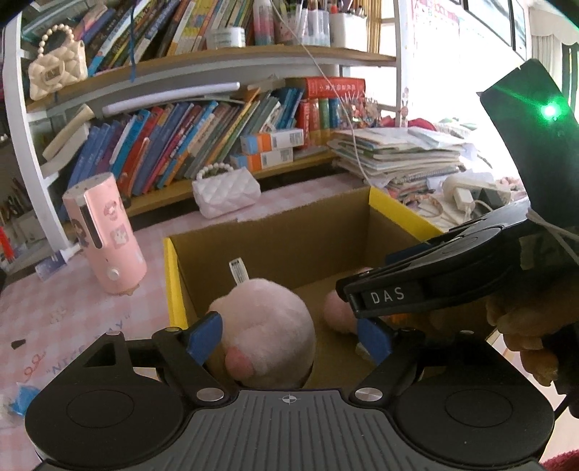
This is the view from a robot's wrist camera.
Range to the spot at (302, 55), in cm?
50.1 cm
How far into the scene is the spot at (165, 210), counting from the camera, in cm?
54.4 cm
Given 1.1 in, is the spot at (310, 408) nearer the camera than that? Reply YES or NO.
NO
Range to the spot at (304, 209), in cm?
28.1 cm
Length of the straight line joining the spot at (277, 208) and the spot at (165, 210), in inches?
9.8 in
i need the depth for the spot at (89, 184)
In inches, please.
10.8 in
